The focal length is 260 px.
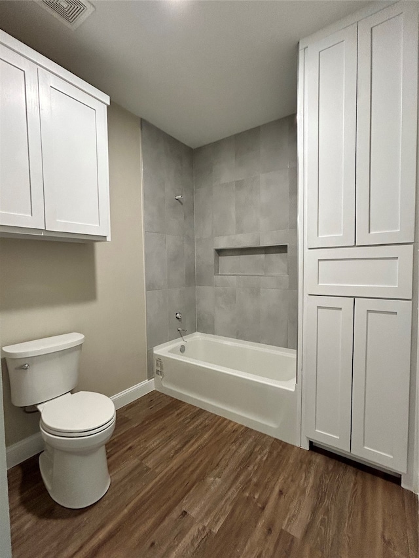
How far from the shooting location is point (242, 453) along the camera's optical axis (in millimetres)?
1638

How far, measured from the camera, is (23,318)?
1.58 m

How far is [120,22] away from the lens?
1.41m

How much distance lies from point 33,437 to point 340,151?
2.57m

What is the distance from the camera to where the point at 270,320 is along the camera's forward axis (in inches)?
98.8

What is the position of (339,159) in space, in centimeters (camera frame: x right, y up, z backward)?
(74, 68, -147)

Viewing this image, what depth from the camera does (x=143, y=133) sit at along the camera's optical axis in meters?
2.36

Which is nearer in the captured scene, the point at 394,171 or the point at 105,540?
the point at 105,540

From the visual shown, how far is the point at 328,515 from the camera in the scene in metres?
1.22

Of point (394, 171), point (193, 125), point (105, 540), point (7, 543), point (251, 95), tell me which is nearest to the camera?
point (7, 543)

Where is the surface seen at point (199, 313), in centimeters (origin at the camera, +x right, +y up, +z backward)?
(-12, -41, -301)

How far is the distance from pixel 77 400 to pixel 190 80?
7.41 feet

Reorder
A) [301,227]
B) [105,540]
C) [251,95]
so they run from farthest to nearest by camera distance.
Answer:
[251,95] > [301,227] > [105,540]

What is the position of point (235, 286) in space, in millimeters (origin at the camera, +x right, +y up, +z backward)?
(275, -83, -2725)

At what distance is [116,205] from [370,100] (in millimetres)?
1846

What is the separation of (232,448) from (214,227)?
6.66 ft

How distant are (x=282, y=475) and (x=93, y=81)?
9.43 ft

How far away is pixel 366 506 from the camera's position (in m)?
1.26

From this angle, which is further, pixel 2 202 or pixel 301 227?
pixel 301 227

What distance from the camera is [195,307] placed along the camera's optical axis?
3018 mm

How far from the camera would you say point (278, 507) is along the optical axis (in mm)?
1263

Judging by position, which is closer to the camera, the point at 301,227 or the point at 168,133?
the point at 301,227

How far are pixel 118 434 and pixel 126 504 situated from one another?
59 cm
